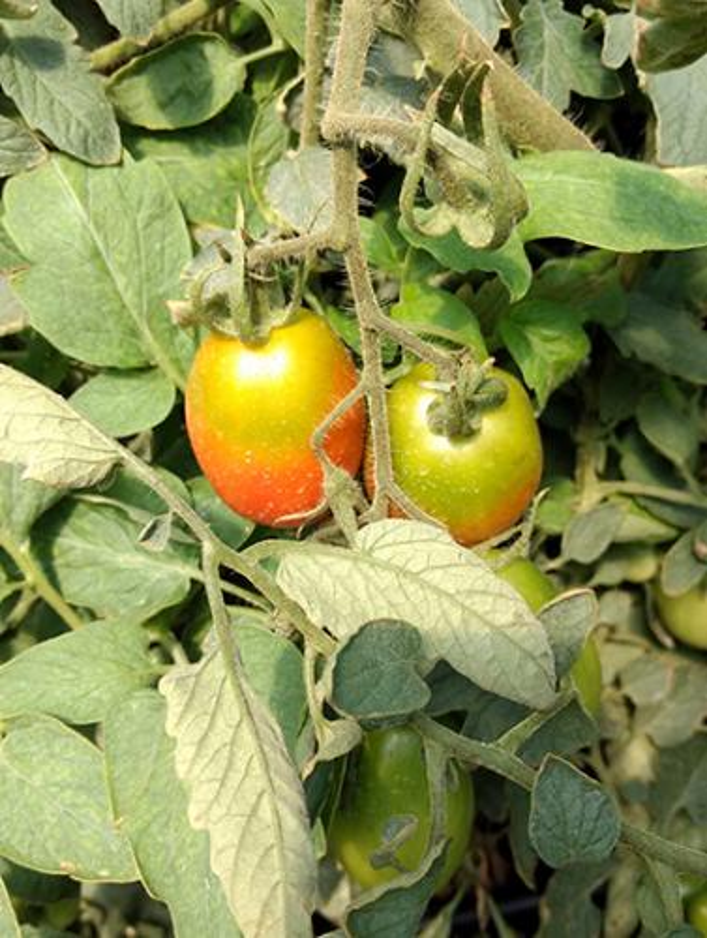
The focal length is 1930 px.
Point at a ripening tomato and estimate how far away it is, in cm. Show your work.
Position in the image: (272, 417)
Endpoints: (255, 520), (302, 310)
Size in the image = √((302 − 255)² + (520 − 310)²) = 215 px
Real size ≈ 6.1 cm
Depth = focal length × real size ÷ size in the image = 1930 × 6.1 ÷ 215 = 54.8 cm
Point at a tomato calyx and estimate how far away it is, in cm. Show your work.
Position in the image: (466, 400)
Endpoints: (434, 432), (492, 361)
Size in the image = √((492 − 434)² + (432 − 361)²) = 92 px
Real size ≈ 2.6 cm
Depth = focal length × real size ÷ size in the image = 1930 × 2.6 ÷ 92 = 54.5 cm
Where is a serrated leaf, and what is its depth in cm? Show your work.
Position in the image: (426, 603)
Endpoints: (291, 544), (552, 663)
Size in the image = √((552 − 291)² + (663 − 544)²) = 287 px
Real size ≈ 7.2 cm
Depth = focal length × real size ÷ size in the image = 1930 × 7.2 ÷ 287 = 48.4 cm
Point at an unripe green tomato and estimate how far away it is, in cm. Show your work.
Position in the image: (464, 464)
Endpoints: (389, 408), (529, 501)
Size in the image = √((529 − 389)² + (501 − 408)²) = 168 px
Real size ≈ 5.0 cm
Depth = focal length × real size ÷ size in the image = 1930 × 5.0 ÷ 168 = 57.4 cm
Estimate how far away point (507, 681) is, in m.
0.474
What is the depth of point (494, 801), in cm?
68.5
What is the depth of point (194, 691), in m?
0.477
